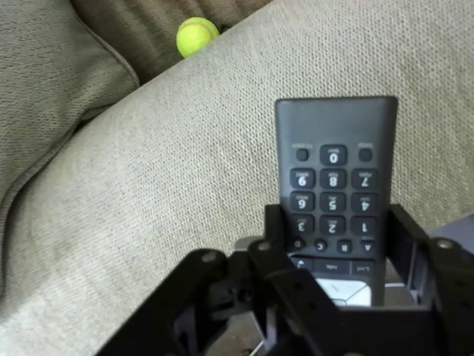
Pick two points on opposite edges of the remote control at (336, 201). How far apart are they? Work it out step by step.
True span ~ 4.5 cm
Opposite edges: (280, 201), (389, 201)
Span in pixels = 389 - 280 = 109 px
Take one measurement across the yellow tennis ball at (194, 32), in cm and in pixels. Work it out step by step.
True span ~ 5.5 cm
Opposite edges: (176, 45), (211, 22)
Span in pixels = sqrt((211 - 176)**2 + (45 - 22)**2) = 42 px
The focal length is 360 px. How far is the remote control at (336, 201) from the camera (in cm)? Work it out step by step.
Distance from the camera = focal length * true span / span in pixels = 360 * 4.5 / 109 = 14.9 cm
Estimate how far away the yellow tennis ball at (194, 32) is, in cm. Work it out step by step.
Distance from the camera = focal length * true span / span in pixels = 360 * 5.5 / 42 = 47.1 cm
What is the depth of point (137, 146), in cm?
33.8
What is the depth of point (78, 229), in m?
0.346
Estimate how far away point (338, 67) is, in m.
0.282
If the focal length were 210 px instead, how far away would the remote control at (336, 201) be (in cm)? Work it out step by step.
Distance from the camera = focal length * true span / span in pixels = 210 * 4.5 / 109 = 8.7 cm
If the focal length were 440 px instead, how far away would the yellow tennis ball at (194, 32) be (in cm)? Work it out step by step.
Distance from the camera = focal length * true span / span in pixels = 440 * 5.5 / 42 = 57.6 cm
